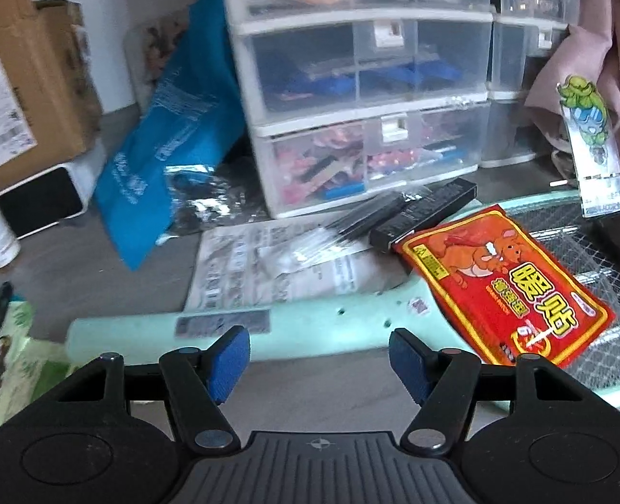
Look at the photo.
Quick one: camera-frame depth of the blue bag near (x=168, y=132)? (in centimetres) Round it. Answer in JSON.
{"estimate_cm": 35}
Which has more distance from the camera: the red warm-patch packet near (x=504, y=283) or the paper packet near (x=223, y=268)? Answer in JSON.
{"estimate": "paper packet"}
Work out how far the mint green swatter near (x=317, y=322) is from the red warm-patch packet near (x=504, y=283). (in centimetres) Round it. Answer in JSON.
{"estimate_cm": 13}
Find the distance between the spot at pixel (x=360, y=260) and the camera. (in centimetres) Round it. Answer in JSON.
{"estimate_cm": 28}
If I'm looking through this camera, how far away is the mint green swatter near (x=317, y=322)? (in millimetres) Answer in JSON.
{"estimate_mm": 214}
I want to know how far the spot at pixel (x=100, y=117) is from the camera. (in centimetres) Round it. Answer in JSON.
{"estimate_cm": 40}
